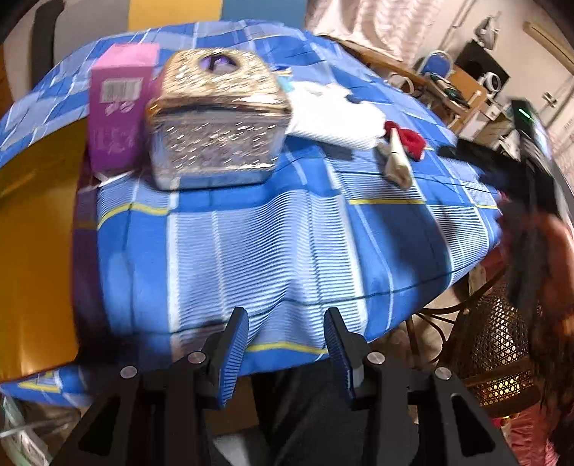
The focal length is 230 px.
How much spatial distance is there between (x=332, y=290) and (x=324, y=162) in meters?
0.143

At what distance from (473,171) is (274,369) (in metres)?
0.664

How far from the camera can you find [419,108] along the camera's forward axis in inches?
23.12

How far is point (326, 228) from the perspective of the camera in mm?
226

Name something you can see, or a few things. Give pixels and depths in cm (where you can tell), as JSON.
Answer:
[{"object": "silver ornate tissue box", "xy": [219, 126], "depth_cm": 16.5}, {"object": "pink carton", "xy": [120, 107], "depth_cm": 14.4}, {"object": "wicker chair", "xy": [496, 347]}, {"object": "gold tin tray", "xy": [29, 259]}, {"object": "white cloth", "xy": [329, 115], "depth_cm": 26.0}]

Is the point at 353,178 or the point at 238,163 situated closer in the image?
the point at 238,163

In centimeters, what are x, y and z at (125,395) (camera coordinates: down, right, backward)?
(5.0, -5.2, -4.7)

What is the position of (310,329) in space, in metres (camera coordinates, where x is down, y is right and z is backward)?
(0.079, 0.020, -0.181)

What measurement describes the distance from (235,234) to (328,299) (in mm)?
99

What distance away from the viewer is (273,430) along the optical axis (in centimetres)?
19.2

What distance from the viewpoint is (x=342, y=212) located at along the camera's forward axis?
235mm

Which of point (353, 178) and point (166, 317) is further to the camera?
point (353, 178)

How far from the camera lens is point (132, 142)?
181 mm

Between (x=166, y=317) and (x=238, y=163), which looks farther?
(x=238, y=163)

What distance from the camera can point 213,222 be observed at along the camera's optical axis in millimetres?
204

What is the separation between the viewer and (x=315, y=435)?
0.168 meters

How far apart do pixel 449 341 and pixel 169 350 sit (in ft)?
2.047

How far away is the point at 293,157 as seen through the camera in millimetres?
264
